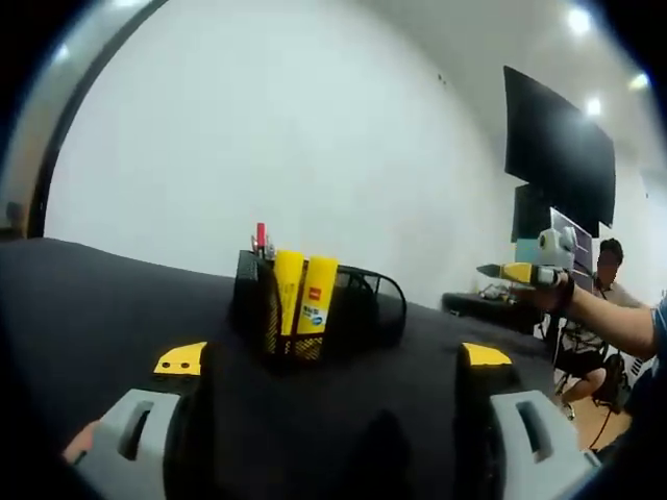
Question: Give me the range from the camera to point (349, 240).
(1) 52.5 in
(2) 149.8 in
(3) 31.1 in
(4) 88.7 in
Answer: (3)

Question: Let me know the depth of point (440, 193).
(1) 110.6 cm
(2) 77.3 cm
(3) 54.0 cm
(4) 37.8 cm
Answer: (1)

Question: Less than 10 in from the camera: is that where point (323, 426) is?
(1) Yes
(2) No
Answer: (1)

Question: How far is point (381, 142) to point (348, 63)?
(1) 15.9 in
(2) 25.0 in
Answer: (1)

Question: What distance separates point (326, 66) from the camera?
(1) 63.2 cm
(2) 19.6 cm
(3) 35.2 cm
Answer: (1)

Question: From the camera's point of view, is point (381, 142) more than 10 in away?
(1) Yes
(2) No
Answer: (1)

